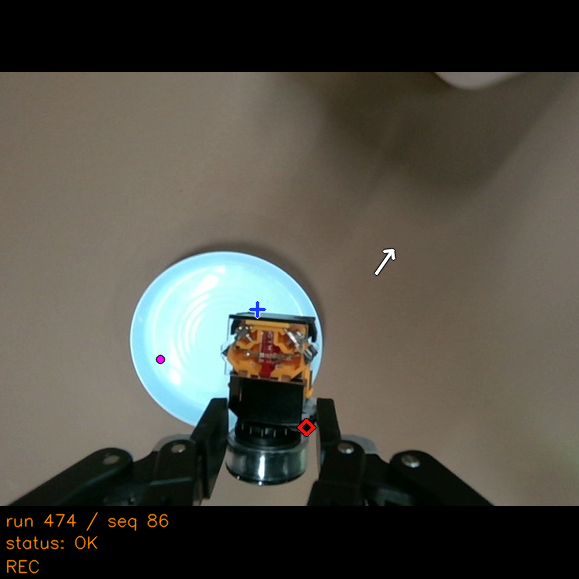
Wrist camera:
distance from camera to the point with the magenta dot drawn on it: 364 millimetres
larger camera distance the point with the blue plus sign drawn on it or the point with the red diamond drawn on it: the point with the blue plus sign drawn on it
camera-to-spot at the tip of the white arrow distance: 360 millimetres
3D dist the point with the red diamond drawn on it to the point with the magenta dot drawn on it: 261 millimetres
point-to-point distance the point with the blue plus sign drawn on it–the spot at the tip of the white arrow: 146 millimetres
